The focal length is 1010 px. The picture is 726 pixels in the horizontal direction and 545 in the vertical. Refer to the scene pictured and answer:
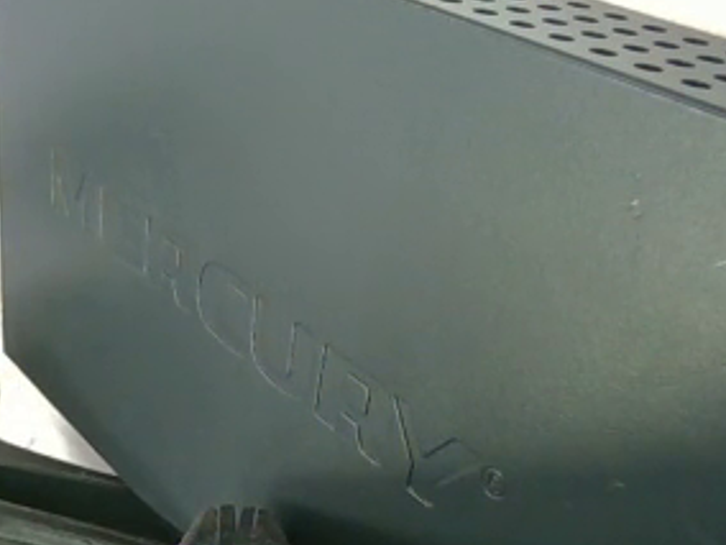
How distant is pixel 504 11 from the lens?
10.7 centimetres

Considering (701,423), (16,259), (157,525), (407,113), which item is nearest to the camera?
(701,423)

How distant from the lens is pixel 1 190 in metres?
0.197

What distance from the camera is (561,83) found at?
95 millimetres

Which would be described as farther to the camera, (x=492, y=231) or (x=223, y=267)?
(x=223, y=267)

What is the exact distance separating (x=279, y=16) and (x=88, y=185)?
0.060 m

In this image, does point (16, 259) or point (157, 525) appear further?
point (16, 259)

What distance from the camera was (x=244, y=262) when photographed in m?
0.139

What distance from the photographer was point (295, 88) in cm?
12.3

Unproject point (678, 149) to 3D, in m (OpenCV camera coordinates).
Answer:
(0.026, -0.010, 0.086)

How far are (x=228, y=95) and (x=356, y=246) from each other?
3.0 centimetres

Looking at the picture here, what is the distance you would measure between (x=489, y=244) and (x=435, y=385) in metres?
0.019

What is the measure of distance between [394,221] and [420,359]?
16 millimetres

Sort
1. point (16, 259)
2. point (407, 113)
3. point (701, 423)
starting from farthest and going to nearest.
point (16, 259), point (407, 113), point (701, 423)

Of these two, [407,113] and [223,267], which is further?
[223,267]

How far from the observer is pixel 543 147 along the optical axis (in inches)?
3.82

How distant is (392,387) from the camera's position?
12.0 centimetres

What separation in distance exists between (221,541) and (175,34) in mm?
69

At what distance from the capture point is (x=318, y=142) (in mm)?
122

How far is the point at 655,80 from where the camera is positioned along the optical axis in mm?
89

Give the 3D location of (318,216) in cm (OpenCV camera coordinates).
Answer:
(-0.6, -0.7, 12.5)

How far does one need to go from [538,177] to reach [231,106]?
51mm

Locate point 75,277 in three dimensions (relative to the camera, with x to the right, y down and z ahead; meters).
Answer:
(-0.052, 0.001, 0.180)
